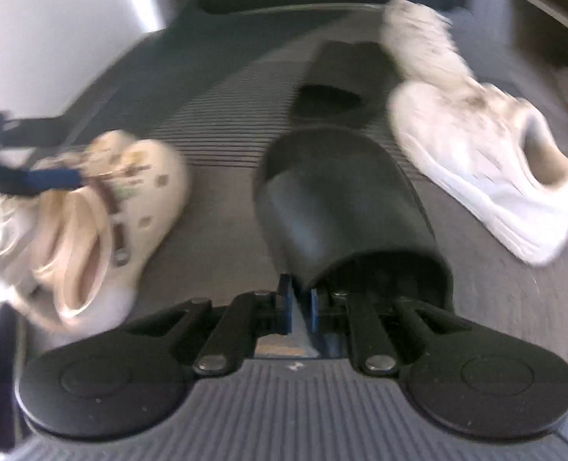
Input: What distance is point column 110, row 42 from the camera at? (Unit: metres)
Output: About 0.606m.
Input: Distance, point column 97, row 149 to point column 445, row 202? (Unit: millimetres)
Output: Somewhere around 470mm.
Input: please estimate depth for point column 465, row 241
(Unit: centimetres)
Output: It's roughly 24.8cm from the lens.
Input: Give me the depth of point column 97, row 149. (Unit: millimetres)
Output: Estimated at 352mm.
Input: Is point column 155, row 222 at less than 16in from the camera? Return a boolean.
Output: true
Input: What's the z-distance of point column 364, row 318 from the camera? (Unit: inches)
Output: Maybe 3.1in.
